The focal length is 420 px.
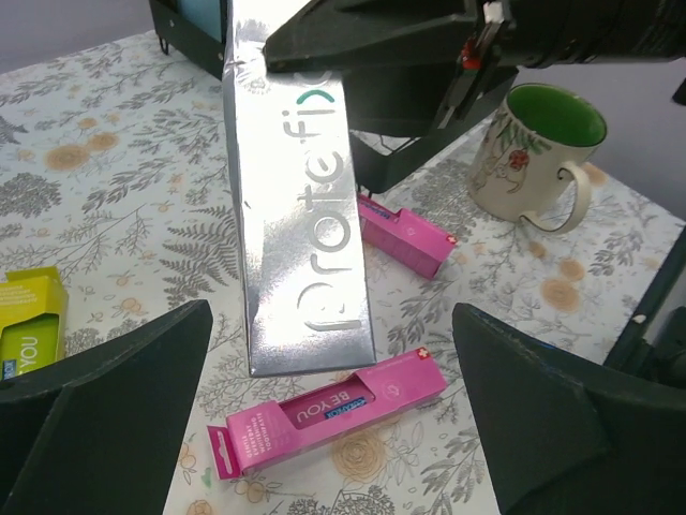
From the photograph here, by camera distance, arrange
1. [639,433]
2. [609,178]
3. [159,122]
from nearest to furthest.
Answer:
1. [639,433]
2. [159,122]
3. [609,178]

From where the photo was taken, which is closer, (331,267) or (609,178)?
(331,267)

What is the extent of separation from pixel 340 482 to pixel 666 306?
38.5 centimetres

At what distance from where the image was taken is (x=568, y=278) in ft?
1.427

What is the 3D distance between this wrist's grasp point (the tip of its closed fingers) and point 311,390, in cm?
20.2

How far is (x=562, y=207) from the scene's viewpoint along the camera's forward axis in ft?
1.623

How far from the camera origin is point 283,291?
14.1cm

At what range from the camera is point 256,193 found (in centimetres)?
15.0

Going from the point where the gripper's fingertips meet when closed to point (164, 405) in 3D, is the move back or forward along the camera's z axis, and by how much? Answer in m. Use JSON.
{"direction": "back", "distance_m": 0.036}

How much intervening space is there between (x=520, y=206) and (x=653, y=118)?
0.235 meters

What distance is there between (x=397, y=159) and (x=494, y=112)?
0.897ft

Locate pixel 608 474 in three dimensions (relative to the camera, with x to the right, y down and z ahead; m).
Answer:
(0.044, 0.034, 0.066)

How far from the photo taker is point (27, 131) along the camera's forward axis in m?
0.453

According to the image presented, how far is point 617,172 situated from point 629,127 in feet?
0.204

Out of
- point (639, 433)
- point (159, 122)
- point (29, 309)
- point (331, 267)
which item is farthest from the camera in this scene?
point (159, 122)

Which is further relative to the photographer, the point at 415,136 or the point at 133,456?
the point at 415,136

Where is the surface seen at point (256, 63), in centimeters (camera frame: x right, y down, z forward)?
(-3.1, -7.9, 16.8)

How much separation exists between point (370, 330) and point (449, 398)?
0.235 m

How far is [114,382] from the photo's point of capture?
87 mm

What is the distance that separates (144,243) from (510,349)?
0.365m

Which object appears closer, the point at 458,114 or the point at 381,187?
the point at 458,114

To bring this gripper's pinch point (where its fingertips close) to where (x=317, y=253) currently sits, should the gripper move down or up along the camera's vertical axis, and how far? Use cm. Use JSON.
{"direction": "up", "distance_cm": 2.1}

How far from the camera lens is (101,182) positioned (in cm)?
42.5

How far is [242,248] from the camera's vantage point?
0.144 m

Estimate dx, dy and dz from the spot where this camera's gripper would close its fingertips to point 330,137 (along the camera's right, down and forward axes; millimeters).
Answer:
(0, -65, 12)

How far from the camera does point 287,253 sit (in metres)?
0.145

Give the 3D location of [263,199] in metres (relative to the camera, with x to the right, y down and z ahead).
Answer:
(-0.025, -0.022, 0.150)
